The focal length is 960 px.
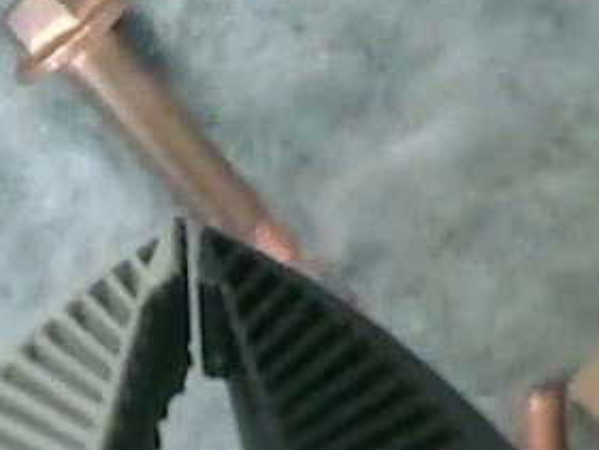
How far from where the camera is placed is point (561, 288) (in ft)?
0.49

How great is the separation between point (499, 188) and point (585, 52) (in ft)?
0.08

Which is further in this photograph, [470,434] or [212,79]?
[212,79]

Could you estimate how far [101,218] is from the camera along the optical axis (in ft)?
0.46

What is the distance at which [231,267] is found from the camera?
0.377ft

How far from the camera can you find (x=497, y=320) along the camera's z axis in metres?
0.15

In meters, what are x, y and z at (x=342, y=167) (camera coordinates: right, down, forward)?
(0.006, -0.008, 0.141)

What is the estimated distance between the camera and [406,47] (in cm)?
13.9

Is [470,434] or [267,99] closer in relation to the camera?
[470,434]

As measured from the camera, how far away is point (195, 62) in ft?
0.45

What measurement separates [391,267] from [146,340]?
0.167ft

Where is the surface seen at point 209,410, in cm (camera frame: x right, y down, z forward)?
(-1.4, 2.8, 14.8)

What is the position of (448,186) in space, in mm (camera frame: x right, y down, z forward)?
(22, -6, 144)

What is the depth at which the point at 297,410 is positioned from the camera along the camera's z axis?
0.318 ft

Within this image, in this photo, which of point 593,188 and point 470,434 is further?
point 593,188

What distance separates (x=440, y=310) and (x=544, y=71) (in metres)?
0.04

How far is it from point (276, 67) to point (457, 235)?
1.48 inches

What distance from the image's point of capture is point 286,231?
142mm

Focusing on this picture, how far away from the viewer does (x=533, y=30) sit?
0.460 feet

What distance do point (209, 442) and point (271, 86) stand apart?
5.5 cm
